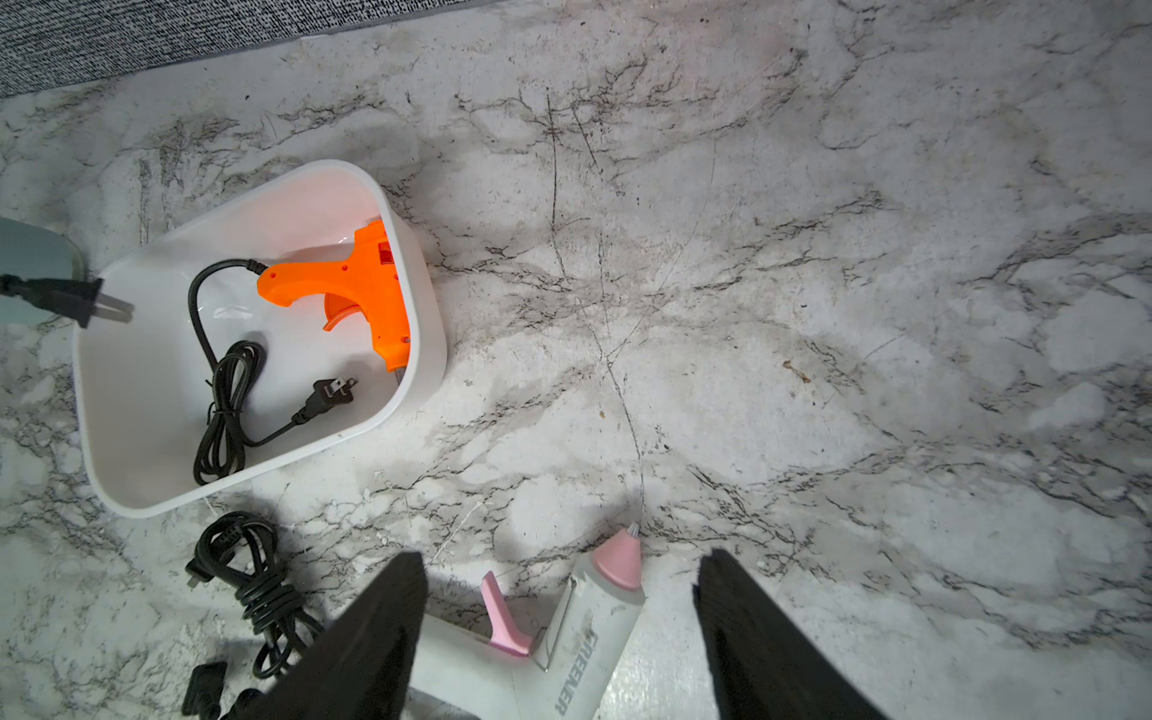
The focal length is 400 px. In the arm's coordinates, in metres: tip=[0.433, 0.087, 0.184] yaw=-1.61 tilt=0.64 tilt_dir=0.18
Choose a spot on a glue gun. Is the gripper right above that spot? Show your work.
Glue gun: pixel (357, 283)
Where the gripper would land: (606, 479)
Offset right in the picture ≈ -0.171 m
Offset up in the picture ≈ 0.120 m
Picture right, in the arm's axes = (cos(yaw), sin(yaw)) = (cos(-1.61), sin(-1.61)) = (-0.039, -0.999)
Picture up, in the arm's axes = (-sin(yaw), cos(yaw)) = (0.999, -0.039)
Move = offset right * picture right + offset up * picture up = -0.171 * (-0.039, -0.999) + 0.120 * (0.999, -0.039) = (0.127, 0.166) m
New position = tip + move = (0.433, 0.087) + (0.127, 0.166) = (0.560, 0.253) m
Distance to move = sqrt(0.127^2 + 0.166^2) = 0.209 m
Lined up (within 0.02 m)? 0.209 >= 0.02, so no
